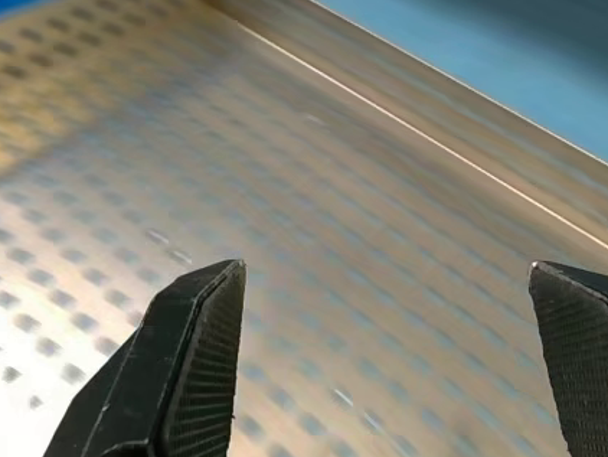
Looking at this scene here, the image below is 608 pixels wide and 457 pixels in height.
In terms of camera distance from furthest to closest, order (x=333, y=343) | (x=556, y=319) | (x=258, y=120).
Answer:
(x=258, y=120), (x=333, y=343), (x=556, y=319)

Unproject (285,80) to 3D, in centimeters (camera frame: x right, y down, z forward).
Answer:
(-1.0, -8.3, 31.8)

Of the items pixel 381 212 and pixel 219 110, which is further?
pixel 219 110

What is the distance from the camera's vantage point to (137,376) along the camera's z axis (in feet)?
0.225

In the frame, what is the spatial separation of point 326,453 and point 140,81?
8.60 inches

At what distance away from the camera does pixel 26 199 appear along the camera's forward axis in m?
0.253

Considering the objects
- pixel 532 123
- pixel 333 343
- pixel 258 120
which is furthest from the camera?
pixel 258 120

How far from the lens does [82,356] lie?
20.8cm

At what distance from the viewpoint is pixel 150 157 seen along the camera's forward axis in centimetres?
27.5

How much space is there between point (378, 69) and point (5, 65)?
184 millimetres

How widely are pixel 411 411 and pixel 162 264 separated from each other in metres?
0.115

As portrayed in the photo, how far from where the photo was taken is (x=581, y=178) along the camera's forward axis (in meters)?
0.244

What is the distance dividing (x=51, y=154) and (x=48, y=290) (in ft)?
0.251

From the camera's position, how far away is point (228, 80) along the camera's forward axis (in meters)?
0.316

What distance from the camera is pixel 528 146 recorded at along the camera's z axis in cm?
25.5

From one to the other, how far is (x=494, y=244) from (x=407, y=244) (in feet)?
0.131

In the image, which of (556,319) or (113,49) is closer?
(556,319)

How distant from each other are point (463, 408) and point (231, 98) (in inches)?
7.68

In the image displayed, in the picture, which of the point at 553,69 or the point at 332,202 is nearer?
the point at 332,202

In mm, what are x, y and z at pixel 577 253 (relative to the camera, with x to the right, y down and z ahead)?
(122, 11, 250)

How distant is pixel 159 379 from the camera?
2.65 inches

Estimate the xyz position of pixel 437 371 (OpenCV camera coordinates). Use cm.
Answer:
(5.0, 5.4, 21.2)

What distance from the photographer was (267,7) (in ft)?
1.063
